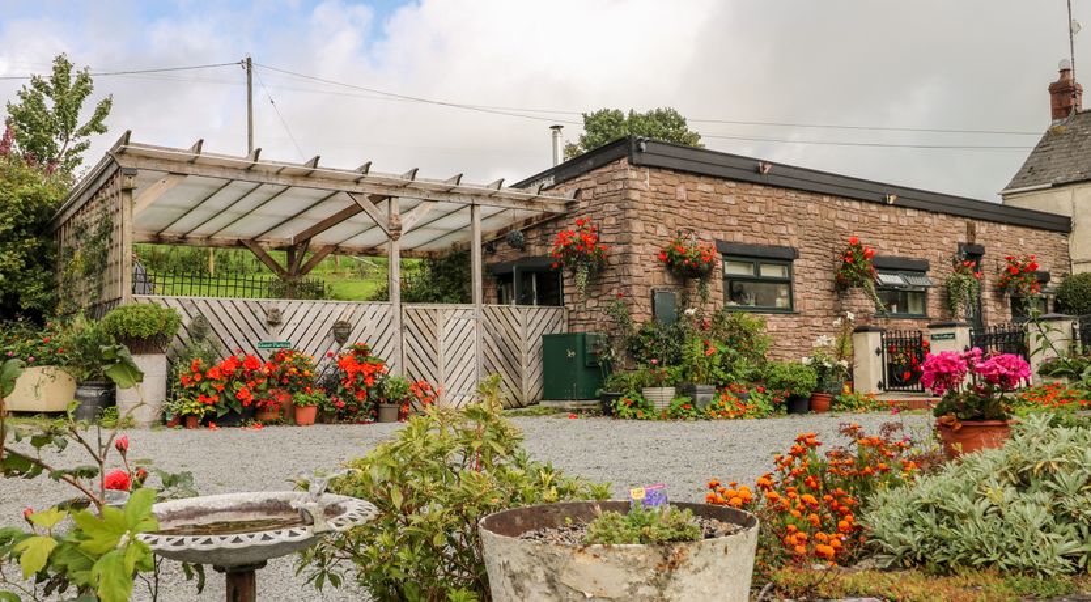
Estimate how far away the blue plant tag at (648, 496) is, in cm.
229.9
